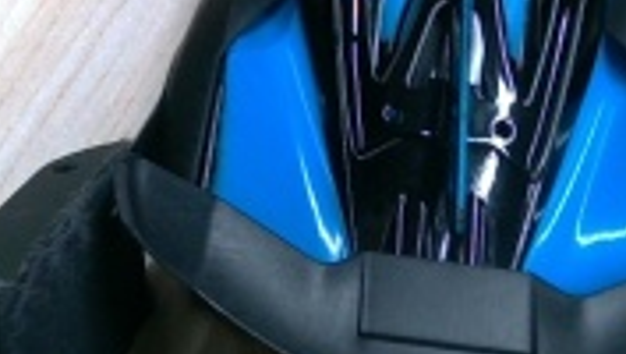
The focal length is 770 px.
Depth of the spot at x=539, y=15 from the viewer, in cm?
~8.0cm.
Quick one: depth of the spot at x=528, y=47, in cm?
~7.9cm.
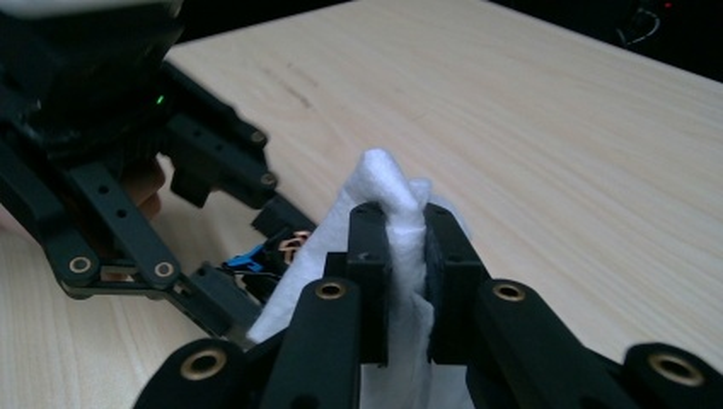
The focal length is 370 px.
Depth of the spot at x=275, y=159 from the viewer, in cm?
~27.6cm.
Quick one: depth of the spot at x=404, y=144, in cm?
~28.8cm.
